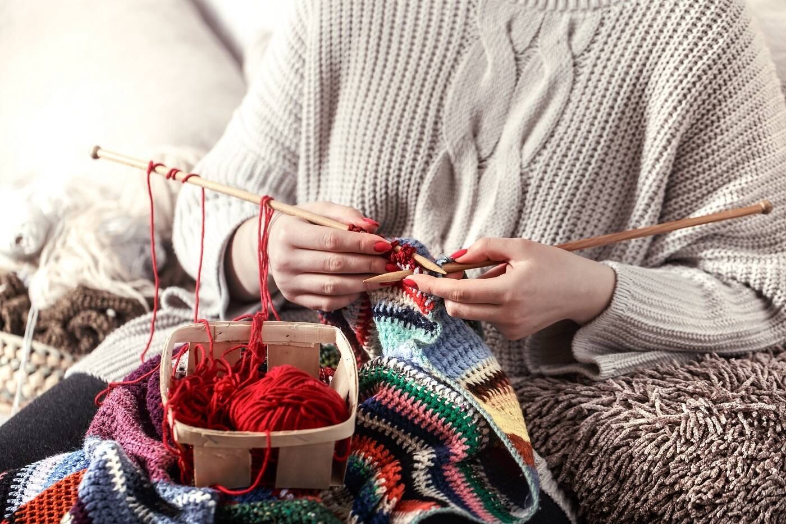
What's the depth to the wooden knitting needle at (611,237) (m)? Number only.

0.903

Is the ball of red yarn less than 0.34 m away from where the picture was taken? (Y/N)

N

I want to know how far the ball of red yarn at (286,402) is from the wooden knitting needle at (611,237). Measure in m. Number only.

0.319

What's the straight distance from the wooden berry basket at (290,445) over to point (659,440) (m)? Number only.

0.324

checking depth order, the wooden berry basket at (290,445) or point (552,204) nearer the camera?

wooden berry basket at (290,445)

Guess how far point (659,440) is from the lens. Measure in m. Number only.

0.882

